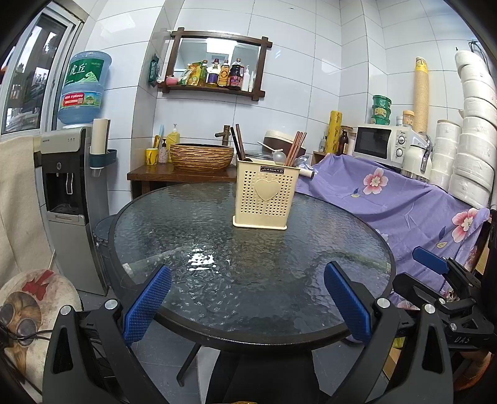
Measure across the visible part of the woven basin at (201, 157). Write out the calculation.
True span ≈ 14.6 cm
Edges: (200, 172), (201, 144)
Span in pixels = √((201 − 200)² + (172 − 144)²) = 28 px
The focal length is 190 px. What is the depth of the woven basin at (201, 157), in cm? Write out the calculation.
Distance from the camera = focal length × true span / span in pixels = 190 × 14.6 / 28 = 99.1 cm
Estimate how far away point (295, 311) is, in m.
0.229
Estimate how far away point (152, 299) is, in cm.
8.2
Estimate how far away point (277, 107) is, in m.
1.319
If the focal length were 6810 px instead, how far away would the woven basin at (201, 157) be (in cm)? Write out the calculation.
Distance from the camera = focal length × true span / span in pixels = 6810 × 14.6 / 28 = 3550.9 cm
